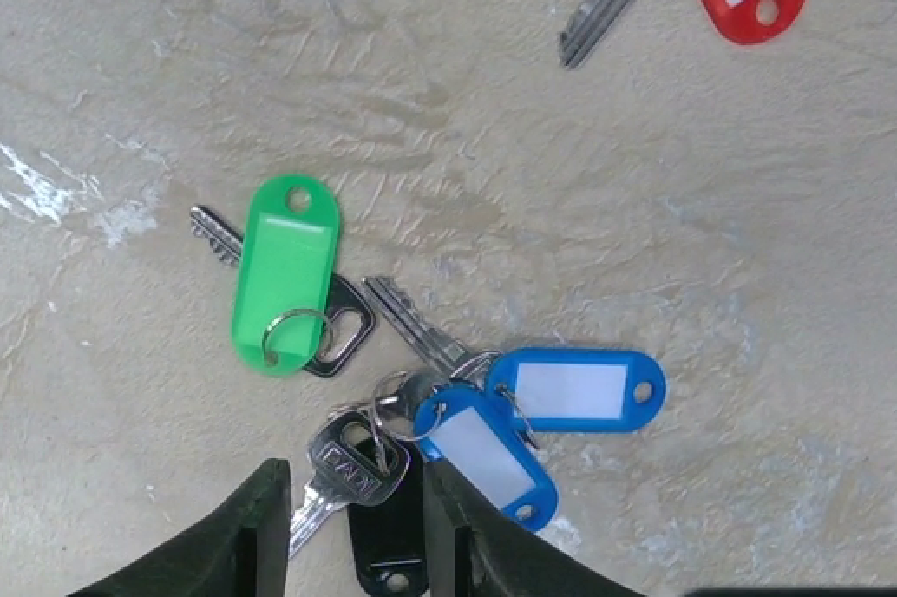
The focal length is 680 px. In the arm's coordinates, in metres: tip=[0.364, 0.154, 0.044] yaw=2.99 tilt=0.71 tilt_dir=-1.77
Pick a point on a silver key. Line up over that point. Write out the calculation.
Silver key: at (344, 479)
Where the gripper would land: (353, 442)
Gap right in the image ≈ -0.002 m
Gap up in the image ≈ -0.010 m
Image right, in the arm's axes = (cos(yaw), sin(yaw)) = (cos(2.99), sin(2.99)) = (-0.989, 0.151)
Image up, in the arm's axes = (-sin(yaw), cos(yaw)) = (-0.151, -0.989)
Move = gap right × image right + gap up × image up = -0.002 × (-0.989, 0.151) + (-0.010) × (-0.151, -0.989) = (0.003, 0.010) m
New position = tip + move = (0.364, 0.154) + (0.003, 0.010) = (0.367, 0.164) m
Length of the move = √(0.003² + 0.010²) = 0.010 m
Lined up before moving (within 0.02 m)? 0.010 < 0.02, so yes
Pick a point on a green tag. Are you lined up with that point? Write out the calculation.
Green tag: at (290, 236)
Where the gripper would land: (353, 442)
Gap right in the image ≈ -0.015 m
Gap up in the image ≈ 0.051 m
Image right, in the arm's axes = (cos(yaw), sin(yaw)) = (cos(2.99), sin(2.99)) = (-0.989, 0.151)
Image up, in the arm's axes = (-sin(yaw), cos(yaw)) = (-0.151, -0.989)
Move = gap right × image right + gap up × image up = -0.015 × (-0.989, 0.151) + 0.051 × (-0.151, -0.989) = (0.007, -0.053) m
New position = tip + move = (0.364, 0.154) + (0.007, -0.053) = (0.371, 0.101) m
Length of the move = √(0.007² + (-0.053)²) = 0.053 m
Lined up (within 0.02 m)? 0.053 ≥ 0.02, so no
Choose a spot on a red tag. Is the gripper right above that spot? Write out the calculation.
Red tag: at (753, 9)
Where the gripper would land: (353, 442)
Gap right in the image ≈ 0.096 m
Gap up in the image ≈ 0.105 m
Image right, in the arm's axes = (cos(yaw), sin(yaw)) = (cos(2.99), sin(2.99)) = (-0.989, 0.151)
Image up, in the arm's axes = (-sin(yaw), cos(yaw)) = (-0.151, -0.989)
Move = gap right × image right + gap up × image up = 0.096 × (-0.989, 0.151) + 0.105 × (-0.151, -0.989) = (-0.111, -0.089) m
New position = tip + move = (0.364, 0.154) + (-0.111, -0.089) = (0.253, 0.065) m
Length of the move = √((-0.111)² + (-0.089)²) = 0.142 m
Lined up (within 0.02 m)? 0.142 ≥ 0.02, so no
